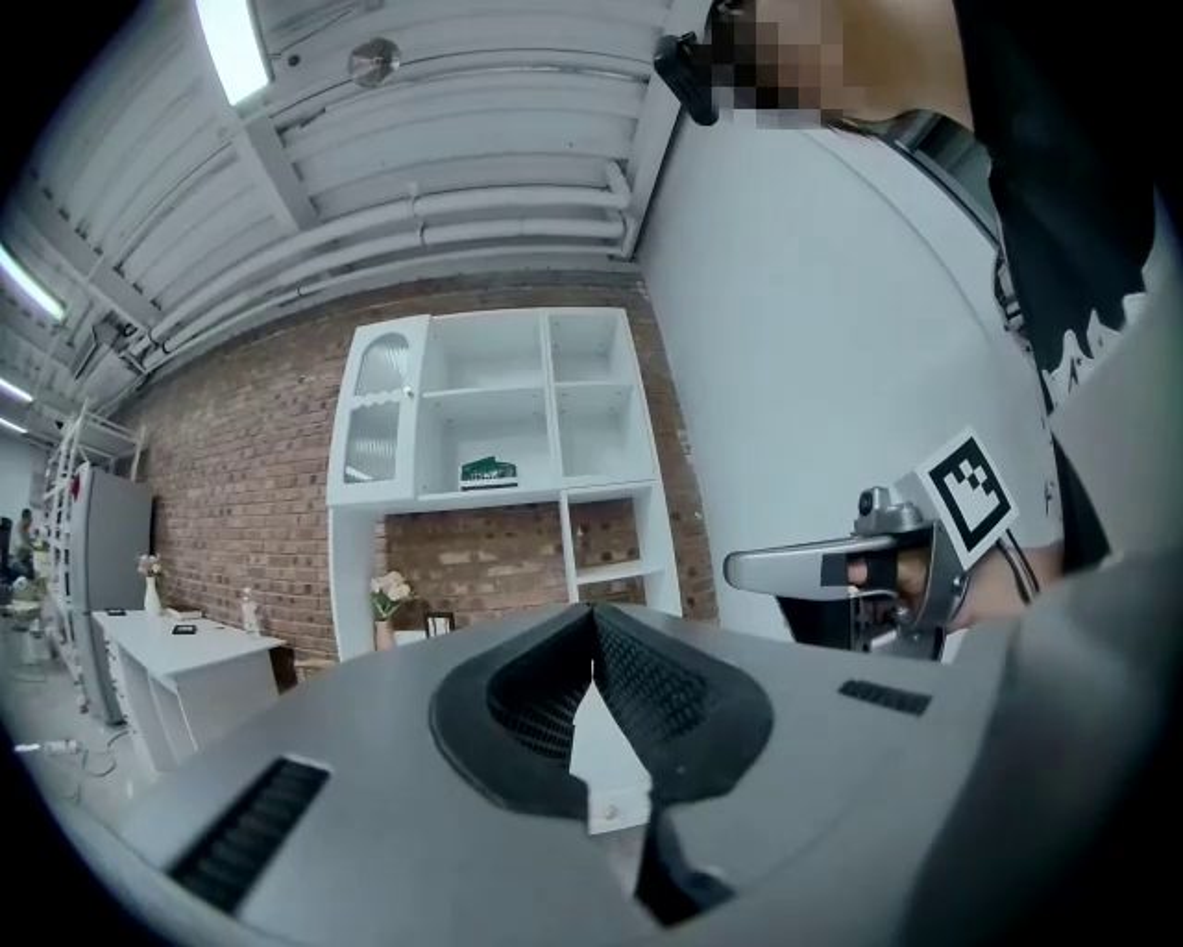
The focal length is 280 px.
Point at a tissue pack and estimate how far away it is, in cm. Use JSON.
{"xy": [487, 476], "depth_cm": 75.0}
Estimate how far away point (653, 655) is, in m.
0.07
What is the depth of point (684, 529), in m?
1.10
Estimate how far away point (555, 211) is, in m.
1.11
